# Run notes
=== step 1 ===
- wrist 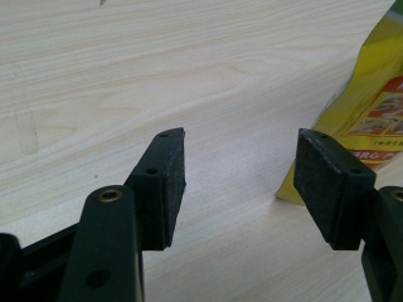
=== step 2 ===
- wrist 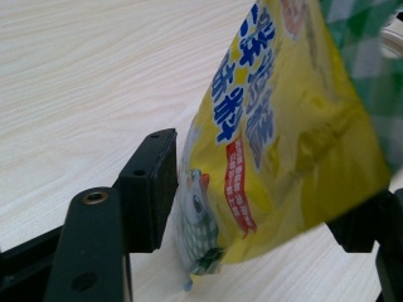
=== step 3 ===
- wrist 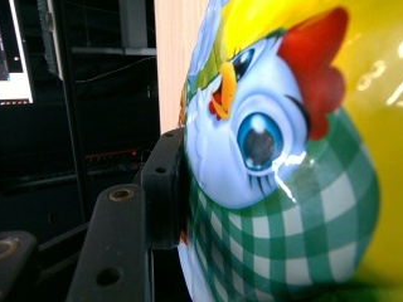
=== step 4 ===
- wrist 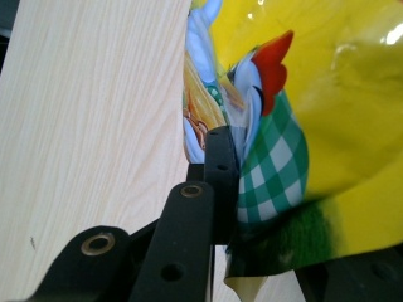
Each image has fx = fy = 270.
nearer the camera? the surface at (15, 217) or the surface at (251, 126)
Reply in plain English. In the depth comparison of the surface at (15, 217) and the surface at (251, 126), the closer one is the surface at (251, 126).
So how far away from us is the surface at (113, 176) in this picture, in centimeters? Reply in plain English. From where the picture was taken, the surface at (113, 176) is about 24.0cm away.
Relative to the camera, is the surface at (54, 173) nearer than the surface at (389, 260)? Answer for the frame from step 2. No.
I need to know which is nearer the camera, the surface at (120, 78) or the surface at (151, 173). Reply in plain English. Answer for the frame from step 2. Of the surface at (151, 173) and the surface at (120, 78), the one nearer the lens is the surface at (151, 173).
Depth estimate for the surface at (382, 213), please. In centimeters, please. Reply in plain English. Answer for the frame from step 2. The distance from the camera to the surface at (382, 213) is 7.4cm.
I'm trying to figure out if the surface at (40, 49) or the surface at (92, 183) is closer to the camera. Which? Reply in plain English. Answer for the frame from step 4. When the surface at (40, 49) and the surface at (92, 183) are compared by distance to the camera, the closer is the surface at (92, 183).
